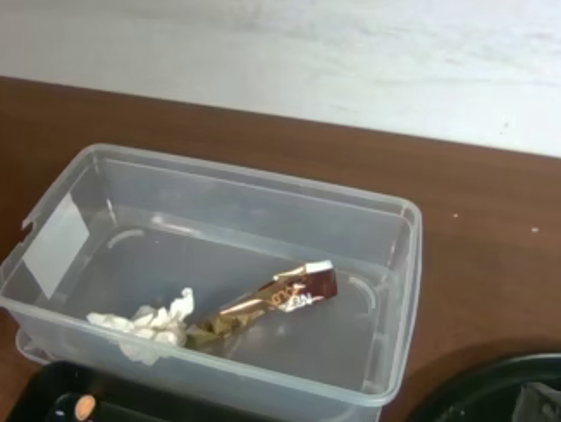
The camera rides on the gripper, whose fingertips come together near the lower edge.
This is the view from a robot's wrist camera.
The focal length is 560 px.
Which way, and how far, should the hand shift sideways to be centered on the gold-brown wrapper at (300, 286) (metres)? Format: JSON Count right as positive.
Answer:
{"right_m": 0.049}
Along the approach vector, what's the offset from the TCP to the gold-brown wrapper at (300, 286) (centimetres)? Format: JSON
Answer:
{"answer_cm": 35.2}
